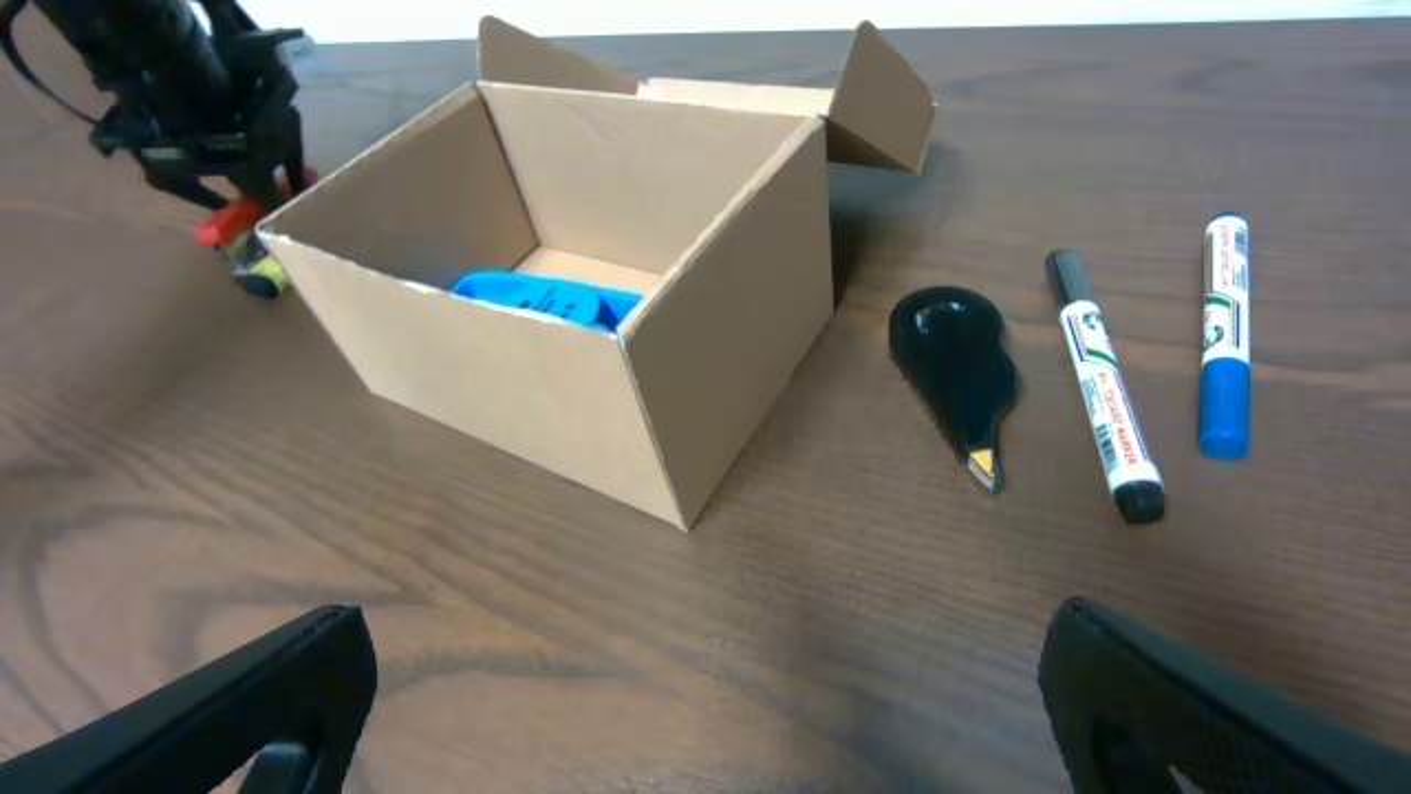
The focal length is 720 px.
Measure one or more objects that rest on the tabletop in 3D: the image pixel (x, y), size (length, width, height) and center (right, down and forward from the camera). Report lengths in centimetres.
black whiteboard marker: [1134, 481], [13.3, 1.5, 1.6], [15.0, -0.9, 27.9] cm

